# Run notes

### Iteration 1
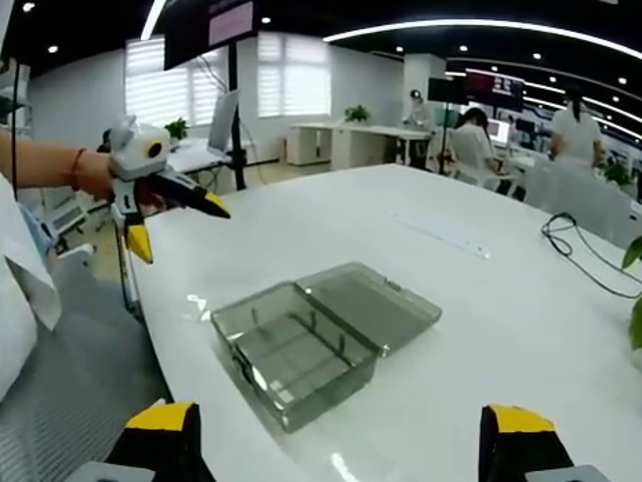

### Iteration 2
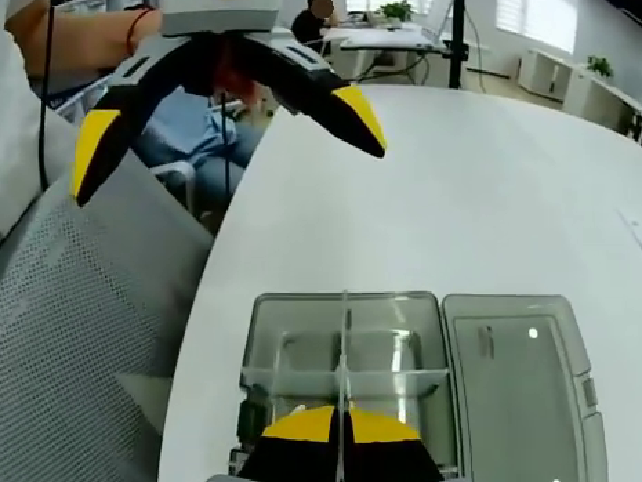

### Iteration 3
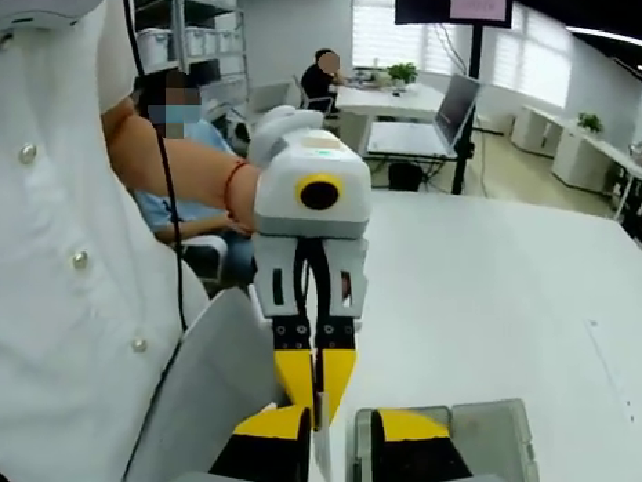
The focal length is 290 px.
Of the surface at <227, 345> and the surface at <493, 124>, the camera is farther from the surface at <493, 124>.
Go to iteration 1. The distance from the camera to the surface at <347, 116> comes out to 4448 millimeters.
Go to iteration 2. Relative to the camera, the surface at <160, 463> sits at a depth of 142 millimeters.
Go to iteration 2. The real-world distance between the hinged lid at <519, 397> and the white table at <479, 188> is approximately 256 millimeters.
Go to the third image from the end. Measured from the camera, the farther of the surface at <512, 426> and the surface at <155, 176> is the surface at <155, 176>.
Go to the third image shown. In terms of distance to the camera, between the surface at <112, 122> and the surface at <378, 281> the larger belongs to the surface at <378, 281>.
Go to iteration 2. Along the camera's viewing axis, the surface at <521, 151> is 384 millimeters out.
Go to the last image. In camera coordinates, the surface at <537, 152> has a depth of 3593 millimeters.
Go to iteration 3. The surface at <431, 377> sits 363 millimeters from the camera.
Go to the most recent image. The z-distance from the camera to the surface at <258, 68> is 3822 millimeters.
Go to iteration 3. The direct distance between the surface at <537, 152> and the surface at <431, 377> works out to 4898 millimeters.
